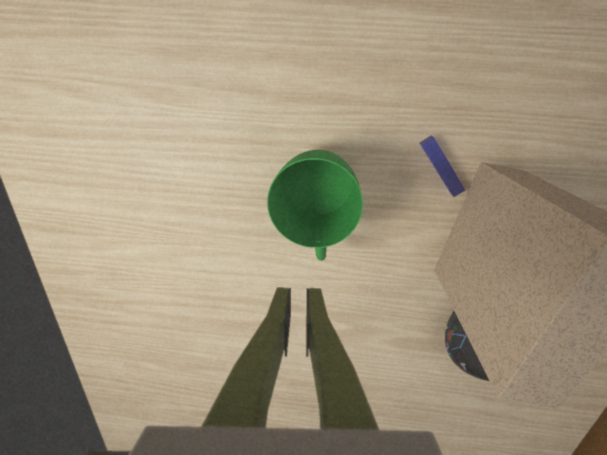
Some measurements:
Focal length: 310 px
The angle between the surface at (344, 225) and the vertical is 3 deg.
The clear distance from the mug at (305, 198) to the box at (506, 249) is 5 in.
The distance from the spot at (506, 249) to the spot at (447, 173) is 4 in.
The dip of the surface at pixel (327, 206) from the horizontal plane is 0 deg.
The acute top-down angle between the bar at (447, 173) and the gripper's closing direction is 52 deg.
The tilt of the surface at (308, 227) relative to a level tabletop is 84 deg.
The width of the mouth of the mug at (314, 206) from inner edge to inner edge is 3 in.
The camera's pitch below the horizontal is 64 deg.
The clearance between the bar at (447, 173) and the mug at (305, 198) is 3 in.
